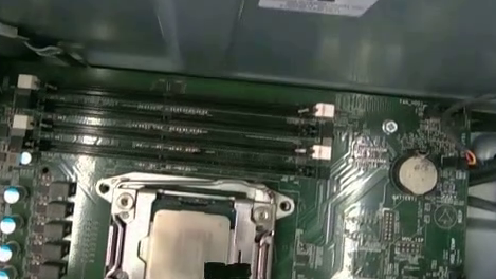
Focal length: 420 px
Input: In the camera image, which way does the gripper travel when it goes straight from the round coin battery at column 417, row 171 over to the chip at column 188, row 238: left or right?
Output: left
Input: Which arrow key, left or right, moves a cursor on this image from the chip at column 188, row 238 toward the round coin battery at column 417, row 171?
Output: right
